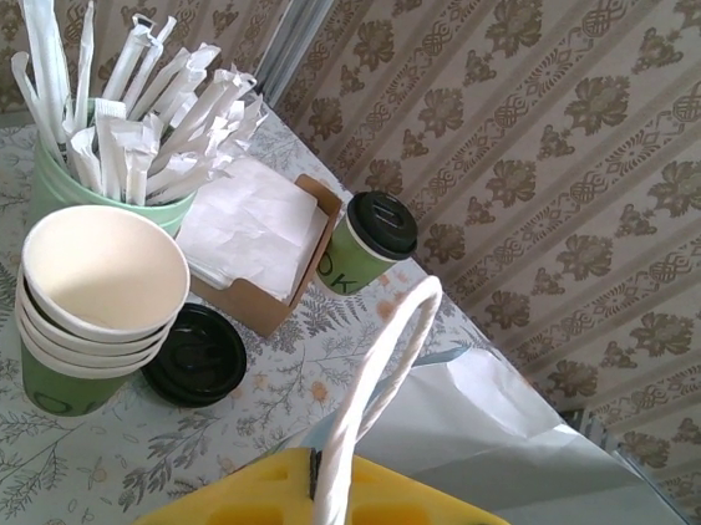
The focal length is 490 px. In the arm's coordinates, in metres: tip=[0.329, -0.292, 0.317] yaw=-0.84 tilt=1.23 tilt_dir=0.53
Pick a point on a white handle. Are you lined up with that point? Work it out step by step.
White handle: pixel (331, 498)
Spot straight below the gripper: below the picture
Error right in the picture: about -0.009 m
Error up in the picture: about -0.013 m, after correcting for the viewing angle (in raw pixels, the point is above the landing spot)
Picture right, in the arm's axes = (cos(yaw), sin(yaw)) = (cos(-0.84), sin(-0.84)) = (0.667, -0.745)
Picture up, in the arm's axes = (-sin(yaw), cos(yaw)) = (0.745, 0.667)
Move = error right * picture right + error up * picture up = -0.009 * (0.667, -0.745) + (-0.013) * (0.745, 0.667) = (-0.016, -0.002) m
Goal = tip + move = (0.329, -0.292) + (-0.016, -0.002) = (0.313, -0.294) m
Distance to move = sqrt((-0.016)^2 + (-0.002)^2) = 0.016 m
Lined up (within 0.02 m)? 0.016 < 0.02, so yes
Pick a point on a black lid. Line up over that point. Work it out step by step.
Black lid: pixel (381, 220)
Spot straight below the gripper: below the picture
Error right in the picture: about 0.179 m
Error up in the picture: about 0.360 m
Picture right, in the arm's axes = (cos(yaw), sin(yaw)) = (cos(-0.84), sin(-0.84)) = (0.667, -0.745)
Picture up, in the arm's axes = (-sin(yaw), cos(yaw)) = (0.745, 0.667)
Move = error right * picture right + error up * picture up = 0.179 * (0.667, -0.745) + 0.360 * (0.745, 0.667) = (0.388, 0.107) m
Goal = tip + move = (0.329, -0.292) + (0.388, 0.107) = (0.717, -0.185) m
Distance to move = sqrt(0.388^2 + 0.107^2) = 0.402 m
Lined up before the move (within 0.02 m)? 0.402 >= 0.02, so no
